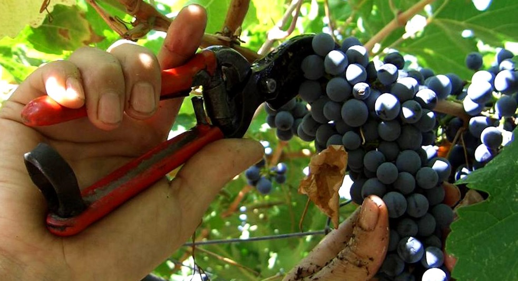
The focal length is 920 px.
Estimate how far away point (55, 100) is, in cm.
48.5
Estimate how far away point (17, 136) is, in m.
0.54
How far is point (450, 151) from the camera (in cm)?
67.4
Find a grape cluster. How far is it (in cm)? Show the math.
Location: (383, 143)
Endpoints: (324, 33), (440, 273)
Span in the image = √((440 − 324)² + (273 − 33)²) = 267 px
True span ≈ 17.6 cm
Depth = focal length × true span ÷ span in the image = 920 × 17.6 ÷ 267 = 60.6 cm
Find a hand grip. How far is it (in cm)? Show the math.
Location: (168, 90)
Endpoints: (21, 119), (216, 65)
Span in the image = √((216 − 21)² + (119 − 65)²) = 202 px
True span ≈ 11.6 cm
Depth = focal length × true span ÷ span in the image = 920 × 11.6 ÷ 202 = 52.8 cm
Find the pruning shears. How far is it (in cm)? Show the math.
Location: (150, 167)
Endpoints: (45, 195), (310, 49)
Span in the image = √((310 − 45)² + (195 − 49)²) = 303 px
True span ≈ 17.9 cm
Depth = focal length × true span ÷ span in the image = 920 × 17.9 ÷ 303 = 54.3 cm
